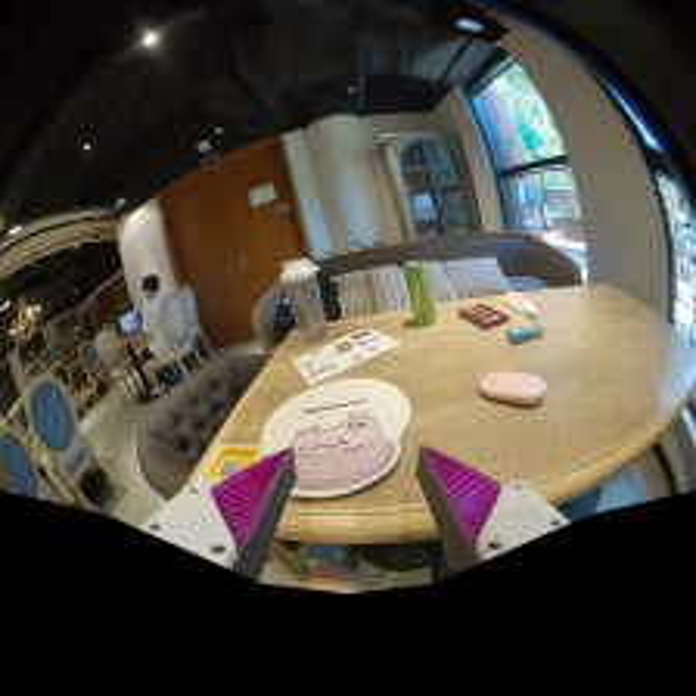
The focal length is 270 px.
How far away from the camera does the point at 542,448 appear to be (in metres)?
0.24

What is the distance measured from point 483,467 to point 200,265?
3.68 metres

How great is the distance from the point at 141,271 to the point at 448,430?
13.732 ft

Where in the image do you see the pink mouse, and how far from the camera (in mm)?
[514, 389], 326 mm

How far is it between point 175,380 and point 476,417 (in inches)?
117.36

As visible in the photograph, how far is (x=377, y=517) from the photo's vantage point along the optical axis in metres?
0.24

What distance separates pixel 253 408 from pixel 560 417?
20.27 inches

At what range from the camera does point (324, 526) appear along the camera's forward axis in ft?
0.79

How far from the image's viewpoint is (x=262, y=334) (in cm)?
140.4

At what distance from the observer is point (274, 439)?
38.6 centimetres

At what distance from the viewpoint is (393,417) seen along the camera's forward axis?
374mm

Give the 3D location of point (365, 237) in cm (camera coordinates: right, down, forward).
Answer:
(18.2, -119.9, 280.8)

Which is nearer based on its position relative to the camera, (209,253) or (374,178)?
(374,178)

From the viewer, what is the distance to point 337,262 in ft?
5.70

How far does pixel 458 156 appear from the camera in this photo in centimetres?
213.6

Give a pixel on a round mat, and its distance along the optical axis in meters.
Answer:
[334,430], 0.380 meters

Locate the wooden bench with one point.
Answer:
(591, 405)

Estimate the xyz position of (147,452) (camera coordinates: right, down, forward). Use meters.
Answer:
(-0.507, 0.264, 0.502)

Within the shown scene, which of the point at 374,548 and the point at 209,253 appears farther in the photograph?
the point at 209,253
